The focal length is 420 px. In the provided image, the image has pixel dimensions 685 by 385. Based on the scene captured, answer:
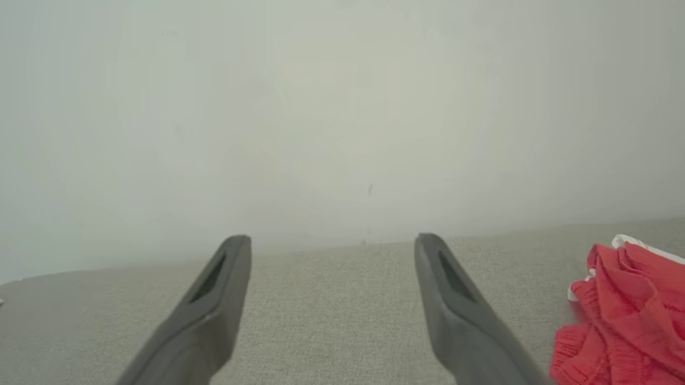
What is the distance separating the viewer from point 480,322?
8.2cm

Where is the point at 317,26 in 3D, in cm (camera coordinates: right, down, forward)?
(-2.9, -19.3, 48.2)

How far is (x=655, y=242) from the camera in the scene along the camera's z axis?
358 millimetres

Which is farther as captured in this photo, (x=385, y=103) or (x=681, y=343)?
(x=385, y=103)

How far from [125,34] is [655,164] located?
0.674m

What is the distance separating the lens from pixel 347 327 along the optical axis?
0.332 m

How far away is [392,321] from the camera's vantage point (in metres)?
0.326

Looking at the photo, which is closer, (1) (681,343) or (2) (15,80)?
(1) (681,343)

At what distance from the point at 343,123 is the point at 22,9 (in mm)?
471

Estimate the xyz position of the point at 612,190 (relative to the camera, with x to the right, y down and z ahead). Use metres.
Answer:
(0.329, -0.002, 0.496)

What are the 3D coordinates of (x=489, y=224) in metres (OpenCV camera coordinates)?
(0.197, 0.044, 0.553)

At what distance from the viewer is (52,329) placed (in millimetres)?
429

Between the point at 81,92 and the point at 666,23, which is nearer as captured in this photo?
the point at 666,23

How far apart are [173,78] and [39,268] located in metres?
0.544

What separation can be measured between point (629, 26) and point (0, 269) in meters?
1.134

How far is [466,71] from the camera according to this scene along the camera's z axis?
1.545 ft

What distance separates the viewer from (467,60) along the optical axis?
46.5 cm

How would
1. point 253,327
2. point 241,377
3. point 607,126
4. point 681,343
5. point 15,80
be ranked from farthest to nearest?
point 15,80 → point 607,126 → point 253,327 → point 241,377 → point 681,343

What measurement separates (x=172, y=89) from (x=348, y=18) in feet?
0.855

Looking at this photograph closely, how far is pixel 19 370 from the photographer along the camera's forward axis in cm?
37.7

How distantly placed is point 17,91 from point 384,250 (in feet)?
1.991

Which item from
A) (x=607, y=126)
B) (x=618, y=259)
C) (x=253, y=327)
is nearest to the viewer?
(x=618, y=259)

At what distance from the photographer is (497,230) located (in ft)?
1.815
